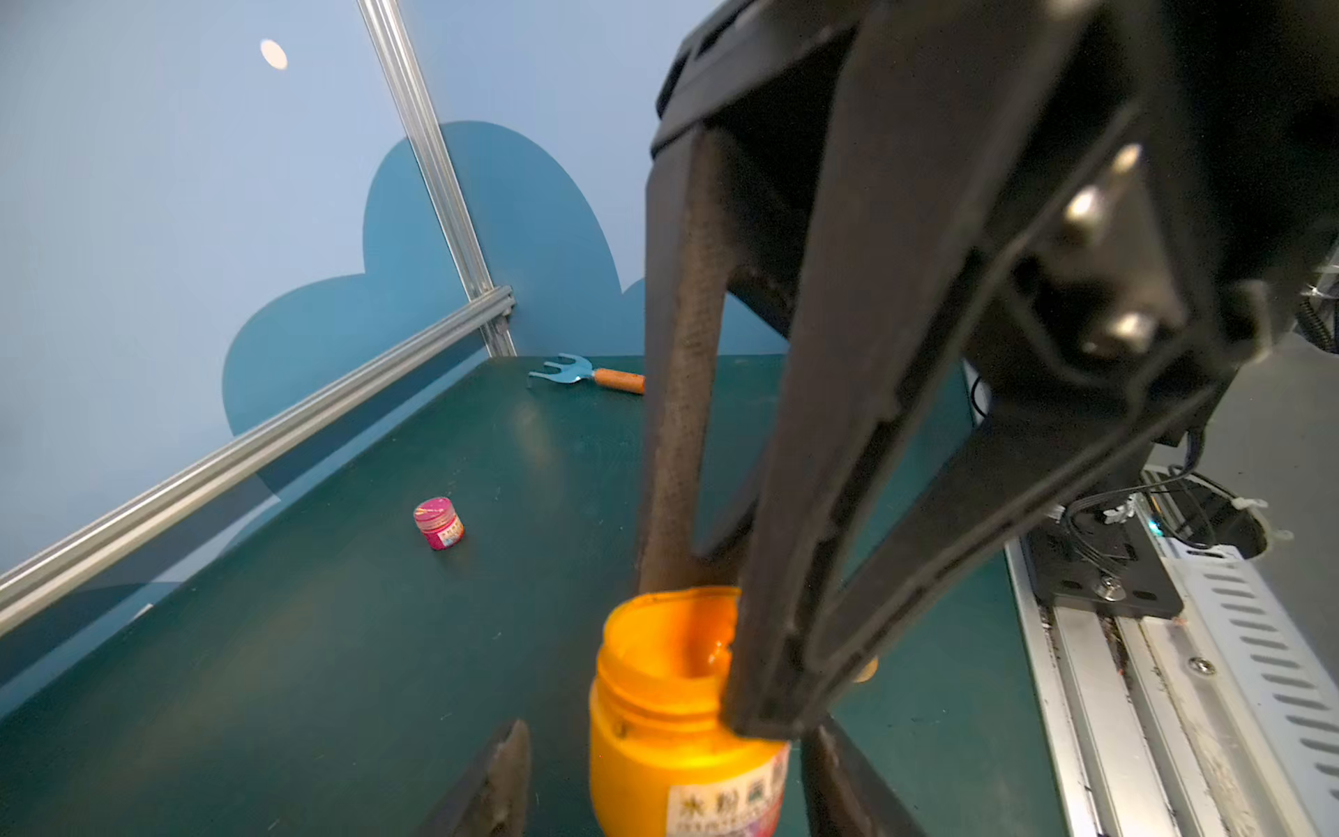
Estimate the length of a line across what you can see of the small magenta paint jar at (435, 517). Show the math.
Real size ~ 4.3 cm
Opposite edges: (427, 500), (450, 546)
Size in pixels = sqrt((450 - 427)**2 + (546 - 500)**2) = 51 px
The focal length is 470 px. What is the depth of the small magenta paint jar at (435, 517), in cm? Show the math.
Depth = focal length * real size / size in pixels = 470 * 4.3 / 51 = 39.6 cm
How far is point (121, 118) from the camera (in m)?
0.409
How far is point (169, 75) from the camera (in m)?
0.432
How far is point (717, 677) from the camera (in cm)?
7.6
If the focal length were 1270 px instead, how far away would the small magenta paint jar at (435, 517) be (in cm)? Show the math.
Depth = focal length * real size / size in pixels = 1270 * 4.3 / 51 = 107.1 cm
